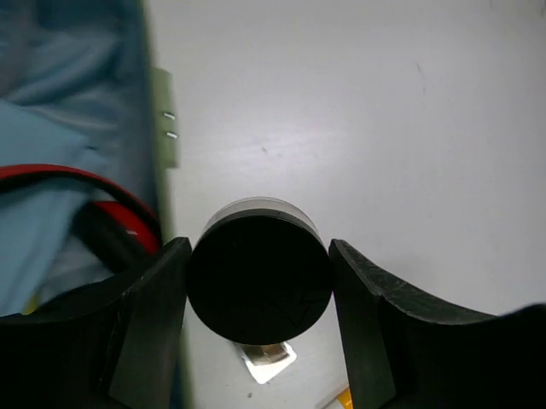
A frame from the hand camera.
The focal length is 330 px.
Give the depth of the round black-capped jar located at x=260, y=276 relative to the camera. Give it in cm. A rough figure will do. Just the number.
14
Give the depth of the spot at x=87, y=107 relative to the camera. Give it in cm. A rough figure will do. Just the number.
32
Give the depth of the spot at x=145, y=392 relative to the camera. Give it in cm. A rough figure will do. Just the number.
9
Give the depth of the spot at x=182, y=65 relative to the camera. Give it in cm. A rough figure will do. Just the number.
37
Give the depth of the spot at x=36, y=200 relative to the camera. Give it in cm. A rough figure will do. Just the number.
26
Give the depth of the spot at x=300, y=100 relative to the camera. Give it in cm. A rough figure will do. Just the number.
40
